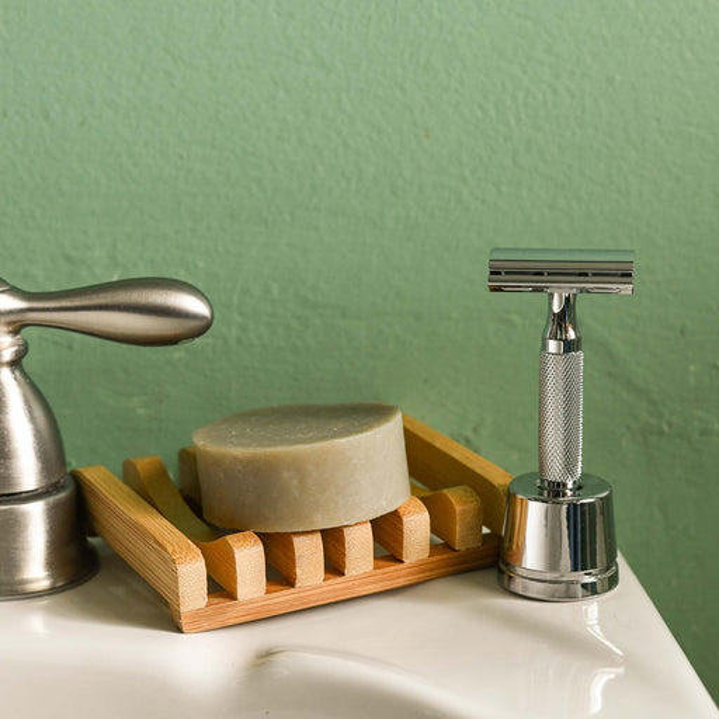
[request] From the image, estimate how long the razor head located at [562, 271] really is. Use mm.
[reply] Roughly 43 millimeters.
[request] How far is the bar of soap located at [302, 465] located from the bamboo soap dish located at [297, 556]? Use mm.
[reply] Roughly 28 millimeters.
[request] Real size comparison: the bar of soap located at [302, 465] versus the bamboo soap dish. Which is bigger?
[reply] The bamboo soap dish.
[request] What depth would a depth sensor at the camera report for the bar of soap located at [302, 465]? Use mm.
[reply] Roughly 444 millimeters.
